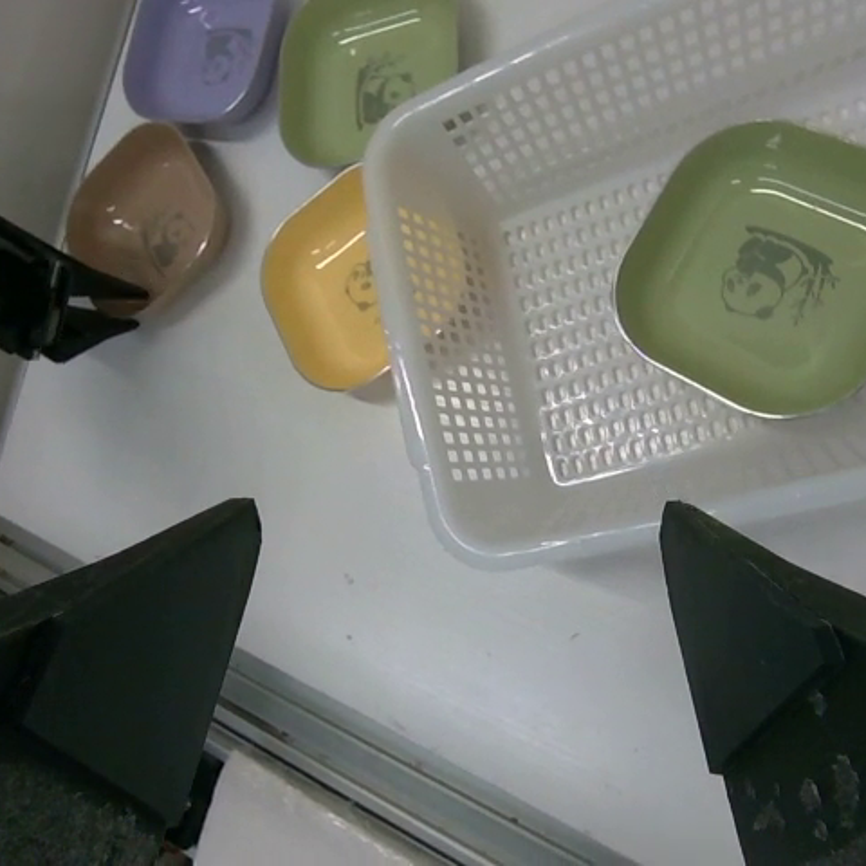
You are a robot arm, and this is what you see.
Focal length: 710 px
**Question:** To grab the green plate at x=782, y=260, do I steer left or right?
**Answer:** Right.

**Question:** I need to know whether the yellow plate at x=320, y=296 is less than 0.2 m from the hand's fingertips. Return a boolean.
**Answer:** False

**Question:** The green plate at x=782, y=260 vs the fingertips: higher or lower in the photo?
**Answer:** Higher.

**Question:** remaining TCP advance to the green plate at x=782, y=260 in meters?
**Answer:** 0.237 m.

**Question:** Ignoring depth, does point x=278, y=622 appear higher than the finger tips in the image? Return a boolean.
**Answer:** False.

